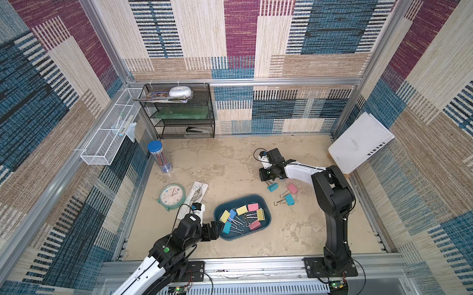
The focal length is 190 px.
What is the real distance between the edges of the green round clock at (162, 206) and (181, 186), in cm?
12.7
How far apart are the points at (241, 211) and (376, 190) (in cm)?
66.9
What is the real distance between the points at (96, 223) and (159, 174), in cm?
36.0
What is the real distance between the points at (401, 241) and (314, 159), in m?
0.527
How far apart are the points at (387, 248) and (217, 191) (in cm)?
82.6
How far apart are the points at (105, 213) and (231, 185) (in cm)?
57.5
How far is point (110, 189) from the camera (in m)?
0.824
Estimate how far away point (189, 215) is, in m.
0.646
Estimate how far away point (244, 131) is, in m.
1.248
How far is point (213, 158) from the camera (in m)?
1.131
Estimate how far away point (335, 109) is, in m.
1.125
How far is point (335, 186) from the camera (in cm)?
59.2
